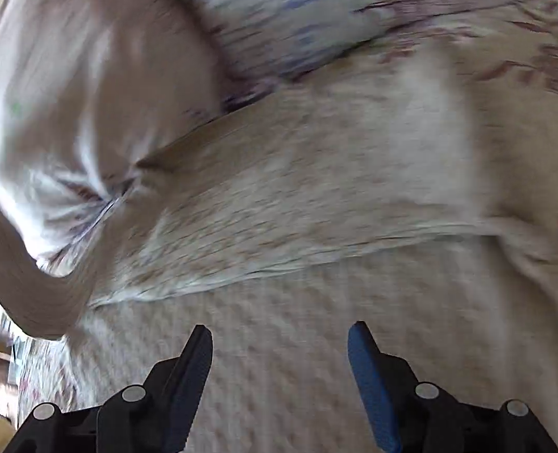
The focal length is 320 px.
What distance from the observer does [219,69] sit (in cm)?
31.0

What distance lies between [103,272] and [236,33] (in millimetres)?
291

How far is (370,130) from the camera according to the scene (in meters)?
0.212

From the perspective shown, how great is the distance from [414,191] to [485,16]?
8.66 inches

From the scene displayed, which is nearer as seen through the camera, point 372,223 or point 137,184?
point 372,223

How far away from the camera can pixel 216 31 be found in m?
0.262

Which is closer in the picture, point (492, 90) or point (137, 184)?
point (492, 90)

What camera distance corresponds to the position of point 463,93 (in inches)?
7.06

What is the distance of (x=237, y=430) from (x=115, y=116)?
306 millimetres

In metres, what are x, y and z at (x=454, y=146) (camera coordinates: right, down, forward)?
(0.102, -0.049, 0.164)

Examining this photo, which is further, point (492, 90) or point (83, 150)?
point (83, 150)

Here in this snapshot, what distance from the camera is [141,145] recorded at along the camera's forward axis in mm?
327

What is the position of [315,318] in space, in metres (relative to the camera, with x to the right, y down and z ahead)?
(0.019, 0.048, 0.163)

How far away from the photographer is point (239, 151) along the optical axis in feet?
0.949

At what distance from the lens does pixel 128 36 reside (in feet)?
0.777

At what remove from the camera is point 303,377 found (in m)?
0.148

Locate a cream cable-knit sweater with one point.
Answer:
(308,379)

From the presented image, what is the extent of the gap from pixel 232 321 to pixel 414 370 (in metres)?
0.113
